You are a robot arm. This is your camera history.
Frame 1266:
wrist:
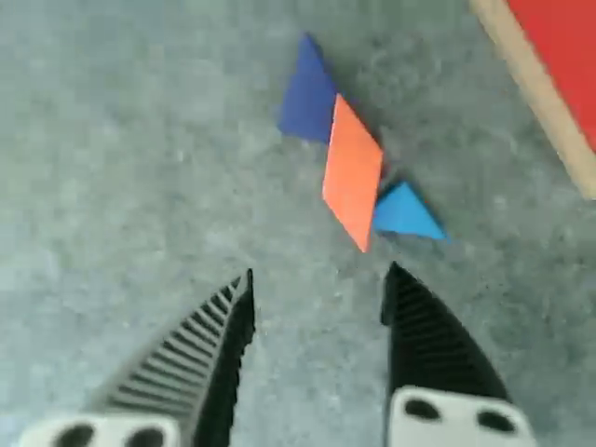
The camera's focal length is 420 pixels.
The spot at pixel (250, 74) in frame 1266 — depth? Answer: The distance from the camera to the spot at pixel (250, 74) in frame 1266 is 21.4 cm.
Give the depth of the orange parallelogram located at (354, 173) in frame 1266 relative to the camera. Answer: The range from the camera to the orange parallelogram located at (354, 173) in frame 1266 is 19.4 cm.
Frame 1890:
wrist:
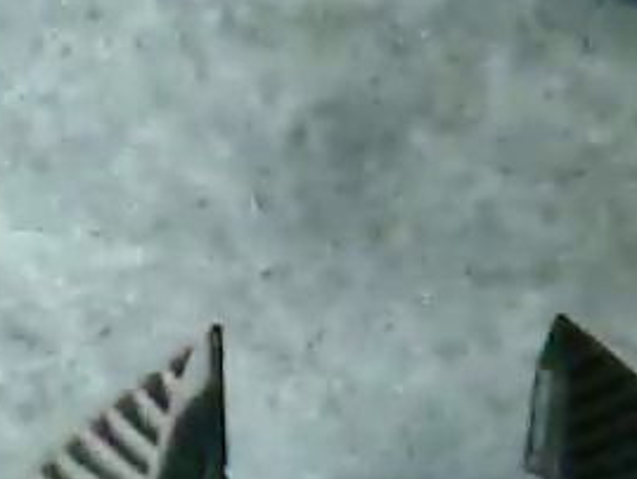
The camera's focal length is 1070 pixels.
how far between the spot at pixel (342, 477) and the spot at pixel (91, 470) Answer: As the crow flies, the spot at pixel (342, 477) to the spot at pixel (91, 470) is 5.7 cm.
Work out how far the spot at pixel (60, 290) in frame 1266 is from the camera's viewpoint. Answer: The z-distance from the camera to the spot at pixel (60, 290) in frame 1266 is 24.2 cm.
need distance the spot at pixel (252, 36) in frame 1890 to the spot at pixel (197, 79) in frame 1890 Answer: The spot at pixel (252, 36) in frame 1890 and the spot at pixel (197, 79) in frame 1890 are 0.9 cm apart.
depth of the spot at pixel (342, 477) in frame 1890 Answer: The photo places the spot at pixel (342, 477) in frame 1890 at a depth of 15.1 cm.
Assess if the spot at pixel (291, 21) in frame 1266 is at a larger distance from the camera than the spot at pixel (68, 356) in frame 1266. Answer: nope
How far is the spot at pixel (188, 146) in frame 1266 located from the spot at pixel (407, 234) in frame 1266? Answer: Straight-line distance, the spot at pixel (188, 146) in frame 1266 to the spot at pixel (407, 234) in frame 1266: 12.2 cm.
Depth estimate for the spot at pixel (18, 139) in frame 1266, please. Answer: From where the picture was taken, the spot at pixel (18, 139) in frame 1266 is about 23.3 cm away.
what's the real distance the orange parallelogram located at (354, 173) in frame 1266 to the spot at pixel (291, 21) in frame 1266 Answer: As the crow flies, the orange parallelogram located at (354, 173) in frame 1266 to the spot at pixel (291, 21) in frame 1266 is 8.3 cm.
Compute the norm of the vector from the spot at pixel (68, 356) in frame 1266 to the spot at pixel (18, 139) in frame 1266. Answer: The distance of the spot at pixel (68, 356) in frame 1266 from the spot at pixel (18, 139) in frame 1266 is about 12.7 cm.
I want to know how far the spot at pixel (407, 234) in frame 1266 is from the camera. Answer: The range from the camera to the spot at pixel (407, 234) in frame 1266 is 21.2 cm.
